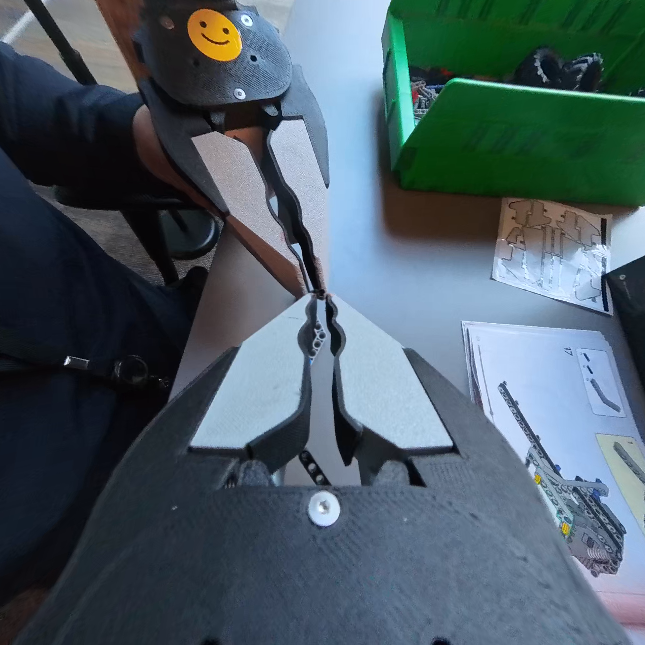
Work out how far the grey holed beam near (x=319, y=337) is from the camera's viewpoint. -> 21.8 centimetres
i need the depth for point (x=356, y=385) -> 8.1 centimetres
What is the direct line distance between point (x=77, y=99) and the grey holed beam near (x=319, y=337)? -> 29.1 centimetres
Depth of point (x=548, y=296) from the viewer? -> 24.5 centimetres
